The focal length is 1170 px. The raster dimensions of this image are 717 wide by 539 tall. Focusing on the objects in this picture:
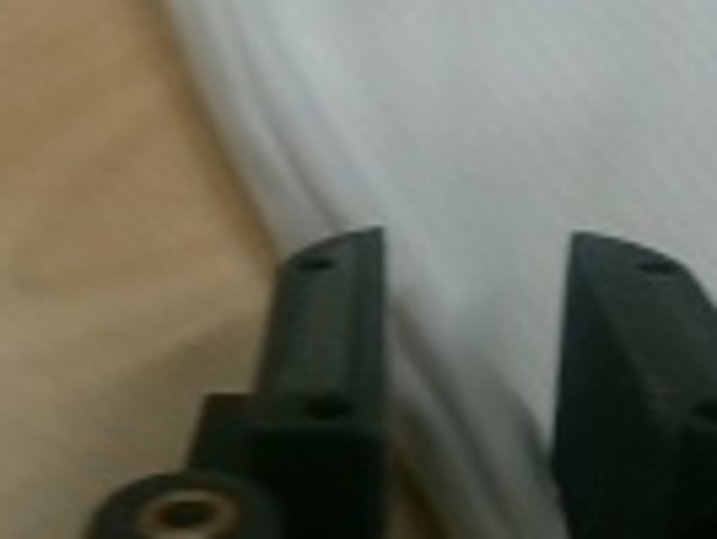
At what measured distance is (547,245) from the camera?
0.398 ft

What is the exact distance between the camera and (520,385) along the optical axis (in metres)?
0.11

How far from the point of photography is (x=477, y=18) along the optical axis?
14.4 cm

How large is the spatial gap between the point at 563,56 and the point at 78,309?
0.06m

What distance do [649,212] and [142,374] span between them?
0.06 m

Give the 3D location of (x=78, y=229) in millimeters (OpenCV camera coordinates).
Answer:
(-29, -4, 124)

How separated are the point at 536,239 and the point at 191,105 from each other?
4.1 cm

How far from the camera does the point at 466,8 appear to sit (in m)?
0.14

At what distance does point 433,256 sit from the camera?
0.386 ft

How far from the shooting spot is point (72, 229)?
12.4 centimetres

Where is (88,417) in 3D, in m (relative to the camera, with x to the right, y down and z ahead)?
(-0.026, 0.015, 0.115)

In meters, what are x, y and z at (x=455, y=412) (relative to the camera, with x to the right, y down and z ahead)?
(0.009, 0.013, 0.107)

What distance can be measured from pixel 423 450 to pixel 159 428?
27mm

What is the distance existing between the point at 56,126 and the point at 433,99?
4.1cm

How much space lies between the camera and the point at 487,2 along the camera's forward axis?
0.15 m

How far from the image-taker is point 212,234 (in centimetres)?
12.5

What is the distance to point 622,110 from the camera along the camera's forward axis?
135mm
